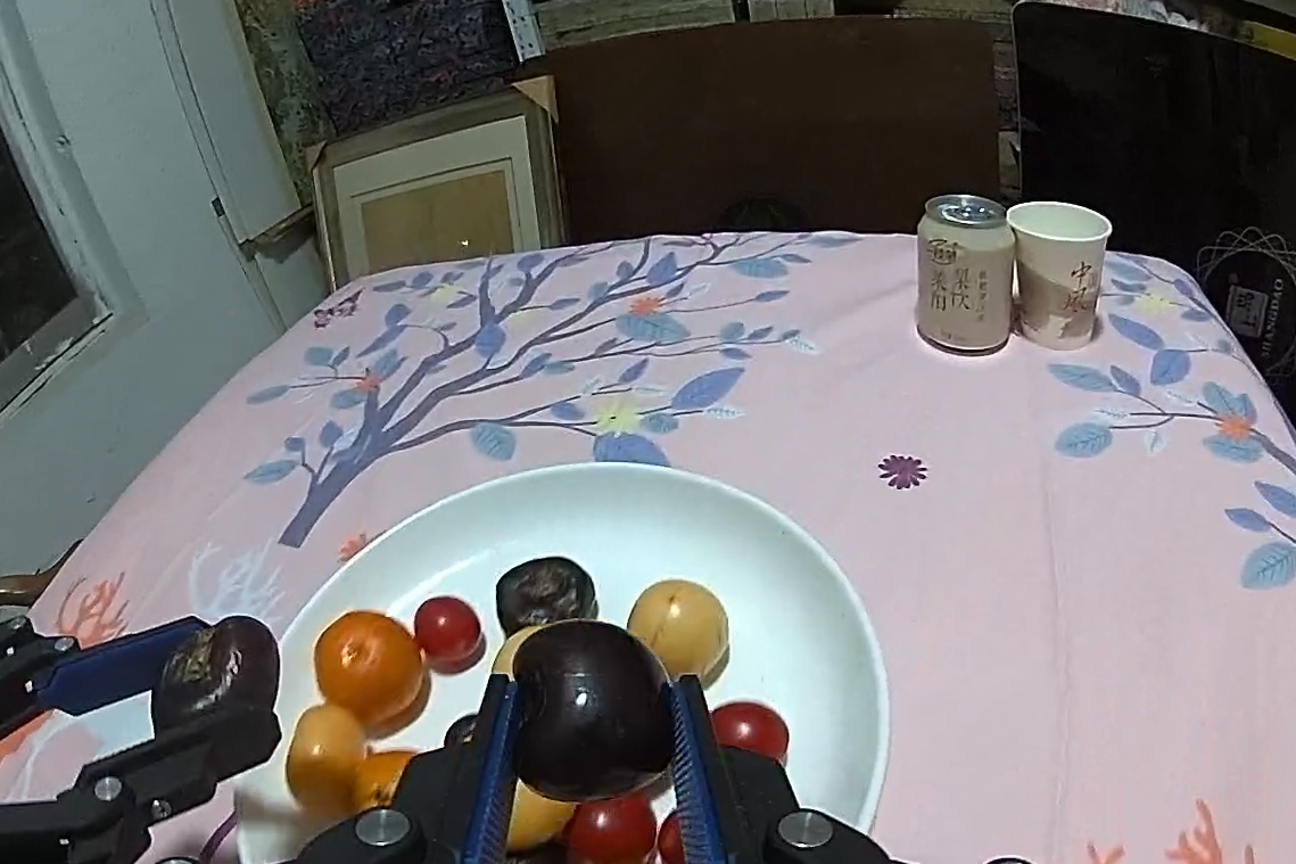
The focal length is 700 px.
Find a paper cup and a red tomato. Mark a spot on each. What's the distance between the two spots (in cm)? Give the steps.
Paper cup: at (1062, 239), depth ≈ 32.6 cm
Red tomato: at (450, 635), depth ≈ 29.1 cm
Gap across the image ≈ 40.3 cm
Depth gap = 32.6 - 29.1 = 3.5 cm
Distance = √(gap across the image² + depth gap²) = √(40.3² + 3.5²) = 40.5 cm
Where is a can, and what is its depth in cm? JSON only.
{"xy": [967, 245], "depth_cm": 35.4}
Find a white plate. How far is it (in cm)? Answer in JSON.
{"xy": [633, 521], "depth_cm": 32.6}
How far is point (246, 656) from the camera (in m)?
0.17
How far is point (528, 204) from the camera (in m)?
1.30
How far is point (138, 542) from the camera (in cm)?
44.8
